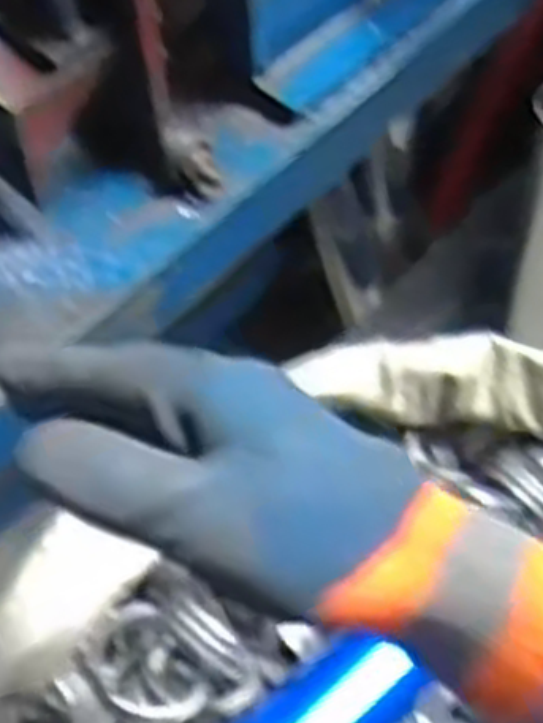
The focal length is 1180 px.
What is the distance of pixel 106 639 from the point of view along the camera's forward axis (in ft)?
2.020

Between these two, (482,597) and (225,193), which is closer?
(482,597)

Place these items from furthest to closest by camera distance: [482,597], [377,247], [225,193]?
[377,247] → [225,193] → [482,597]

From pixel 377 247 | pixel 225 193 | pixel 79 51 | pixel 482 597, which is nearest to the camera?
pixel 482 597

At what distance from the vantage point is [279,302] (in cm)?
106.5

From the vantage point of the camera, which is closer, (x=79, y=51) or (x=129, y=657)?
(x=79, y=51)

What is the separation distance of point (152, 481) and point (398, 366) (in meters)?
0.289

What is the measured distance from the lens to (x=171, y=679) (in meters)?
0.607

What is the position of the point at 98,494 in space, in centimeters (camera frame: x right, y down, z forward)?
(-4.8, 3.7, 34.6)

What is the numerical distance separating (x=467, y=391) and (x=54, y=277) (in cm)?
22.2

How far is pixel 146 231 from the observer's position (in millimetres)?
599

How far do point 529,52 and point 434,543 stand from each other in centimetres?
74.1

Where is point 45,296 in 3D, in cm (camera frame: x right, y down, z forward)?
(-10.9, -3.2, 58.1)

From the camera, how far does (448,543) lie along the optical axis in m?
0.356

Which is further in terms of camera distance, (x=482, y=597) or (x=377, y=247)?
(x=377, y=247)

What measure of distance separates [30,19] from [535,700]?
364 millimetres

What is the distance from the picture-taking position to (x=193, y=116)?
0.637m

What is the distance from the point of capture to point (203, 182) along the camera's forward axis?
603mm

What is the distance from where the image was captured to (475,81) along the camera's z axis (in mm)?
1016

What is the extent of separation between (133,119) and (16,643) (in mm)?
249

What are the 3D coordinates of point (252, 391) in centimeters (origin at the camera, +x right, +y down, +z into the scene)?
(-0.6, 0.9, 37.4)

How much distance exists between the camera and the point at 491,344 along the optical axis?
0.628 metres

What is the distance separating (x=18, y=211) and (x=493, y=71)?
550 millimetres
